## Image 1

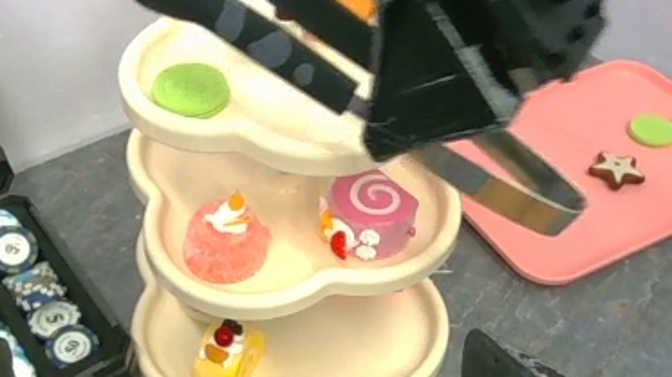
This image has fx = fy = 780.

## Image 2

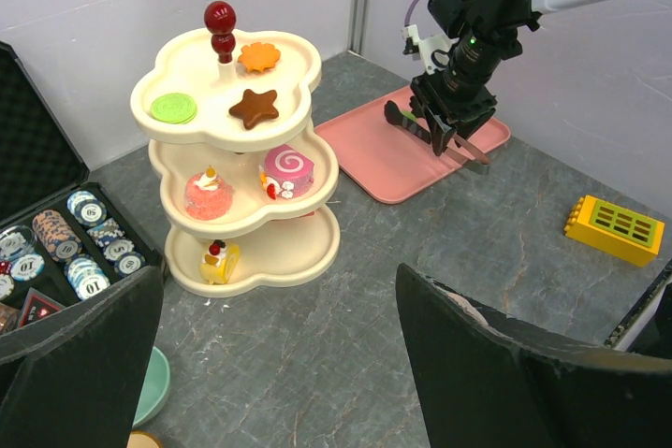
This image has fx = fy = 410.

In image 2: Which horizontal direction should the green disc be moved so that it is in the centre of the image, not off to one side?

Right.

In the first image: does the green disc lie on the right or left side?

Left.

